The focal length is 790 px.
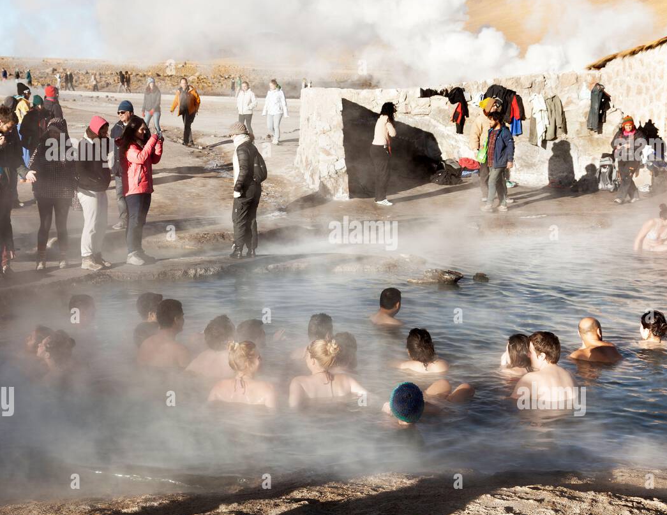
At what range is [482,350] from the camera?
8470 mm

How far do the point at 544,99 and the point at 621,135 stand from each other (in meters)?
2.97

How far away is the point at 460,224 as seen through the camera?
14.9 meters

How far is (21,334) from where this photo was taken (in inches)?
330

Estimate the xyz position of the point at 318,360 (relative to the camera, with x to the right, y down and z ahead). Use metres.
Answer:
(-0.13, 0.90, 6.91)

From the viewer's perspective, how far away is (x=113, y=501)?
4.91 metres

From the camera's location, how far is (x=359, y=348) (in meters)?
8.62

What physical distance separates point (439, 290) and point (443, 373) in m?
2.97

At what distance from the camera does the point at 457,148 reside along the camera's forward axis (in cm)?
1989

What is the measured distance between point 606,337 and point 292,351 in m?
3.50

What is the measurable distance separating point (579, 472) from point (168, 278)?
6.27 m

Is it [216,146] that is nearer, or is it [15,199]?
[15,199]

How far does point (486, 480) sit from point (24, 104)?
1180 cm

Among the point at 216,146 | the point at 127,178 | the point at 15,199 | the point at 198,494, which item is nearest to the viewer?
the point at 198,494

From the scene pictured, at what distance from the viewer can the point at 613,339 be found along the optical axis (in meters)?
8.68

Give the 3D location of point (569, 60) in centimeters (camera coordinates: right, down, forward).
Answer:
(1121, -937, 3749)

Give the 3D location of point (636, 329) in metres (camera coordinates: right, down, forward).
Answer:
(3.46, 0.83, 8.95)

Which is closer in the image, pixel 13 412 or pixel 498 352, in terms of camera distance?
pixel 13 412

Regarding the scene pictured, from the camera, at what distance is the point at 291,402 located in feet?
22.5

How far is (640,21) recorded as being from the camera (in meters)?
73.6

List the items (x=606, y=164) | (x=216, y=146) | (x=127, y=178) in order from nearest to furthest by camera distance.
(x=127, y=178) < (x=606, y=164) < (x=216, y=146)

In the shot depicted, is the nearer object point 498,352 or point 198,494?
point 198,494

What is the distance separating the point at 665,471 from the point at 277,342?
4.43 metres
